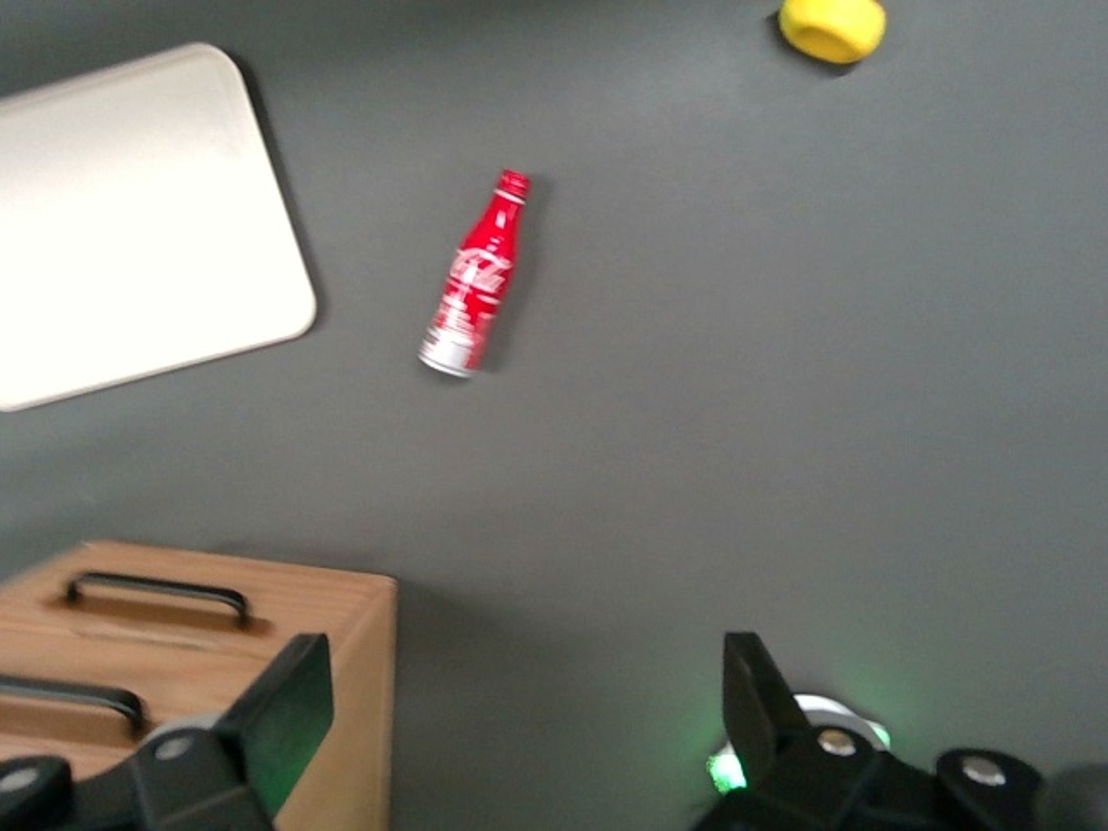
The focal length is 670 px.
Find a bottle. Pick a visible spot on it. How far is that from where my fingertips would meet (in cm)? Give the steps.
Where the fingertips would meet: at (520, 645), depth ≈ 15.5 cm
Bottle: at (456, 338), depth ≈ 60.4 cm
Forward = object depth - fingertip depth = 60.4 - 15.5 = 44.9 cm
Right of the fingertips ≈ -8.6 cm
Down from the fingertips ≈ -12.4 cm
Straight-line distance = sqrt(forward^2 + right^2 + down^2) = sqrt(44.9^2 + (-8.6)^2 + (-12.4)^2) = 47.4 cm
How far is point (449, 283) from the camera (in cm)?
60.3
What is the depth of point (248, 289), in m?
0.647
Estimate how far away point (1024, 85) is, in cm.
58.3
